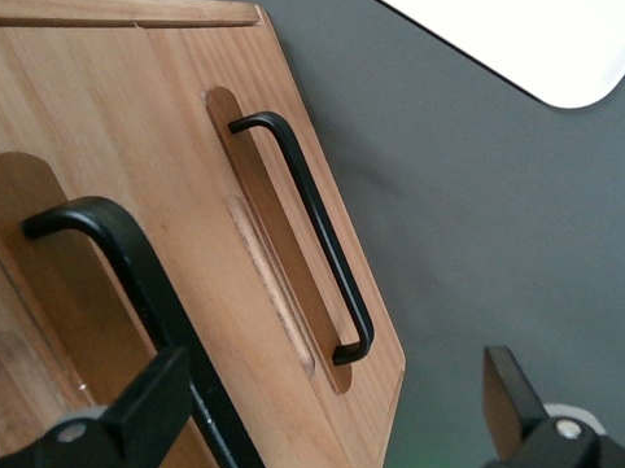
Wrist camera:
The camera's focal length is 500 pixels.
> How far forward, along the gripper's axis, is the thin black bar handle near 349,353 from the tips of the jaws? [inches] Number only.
6.2
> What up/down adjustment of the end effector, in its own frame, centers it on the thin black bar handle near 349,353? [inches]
down 3.0
